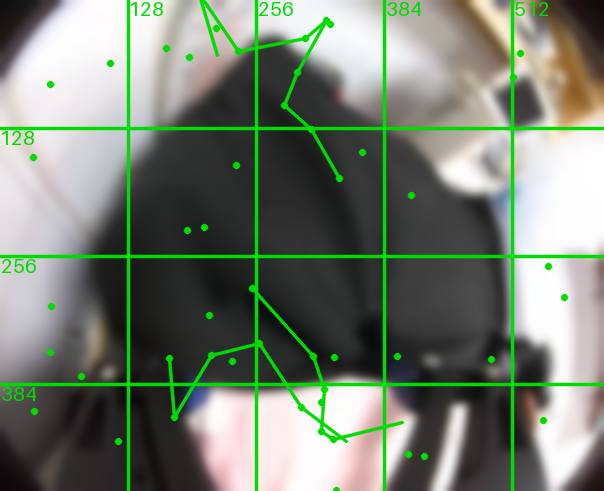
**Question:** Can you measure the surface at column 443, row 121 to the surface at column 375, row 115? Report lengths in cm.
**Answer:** 44.6

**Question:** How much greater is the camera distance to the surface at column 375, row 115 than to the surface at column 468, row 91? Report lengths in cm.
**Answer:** 49.2

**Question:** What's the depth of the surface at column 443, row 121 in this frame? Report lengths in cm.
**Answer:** 67.1

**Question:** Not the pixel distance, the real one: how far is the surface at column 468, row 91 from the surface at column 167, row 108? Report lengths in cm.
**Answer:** 101.1

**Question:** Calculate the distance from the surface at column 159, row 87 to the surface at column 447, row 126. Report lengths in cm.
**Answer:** 94.0

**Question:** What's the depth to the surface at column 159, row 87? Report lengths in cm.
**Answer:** 33.2

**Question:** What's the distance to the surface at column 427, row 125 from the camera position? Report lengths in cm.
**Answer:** 74.2

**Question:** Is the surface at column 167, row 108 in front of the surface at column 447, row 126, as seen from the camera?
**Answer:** Yes

